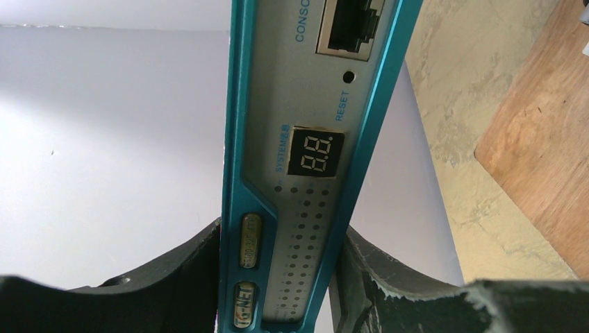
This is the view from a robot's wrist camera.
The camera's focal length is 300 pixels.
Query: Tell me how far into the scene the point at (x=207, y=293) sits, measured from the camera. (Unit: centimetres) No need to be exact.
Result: 10cm
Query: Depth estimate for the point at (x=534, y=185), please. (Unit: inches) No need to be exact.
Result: 13in
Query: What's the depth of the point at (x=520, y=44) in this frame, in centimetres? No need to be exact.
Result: 36cm
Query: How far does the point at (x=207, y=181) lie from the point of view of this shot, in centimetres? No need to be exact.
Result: 52cm
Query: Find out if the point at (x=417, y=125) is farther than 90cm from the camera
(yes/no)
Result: no
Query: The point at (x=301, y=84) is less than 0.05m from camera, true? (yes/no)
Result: no
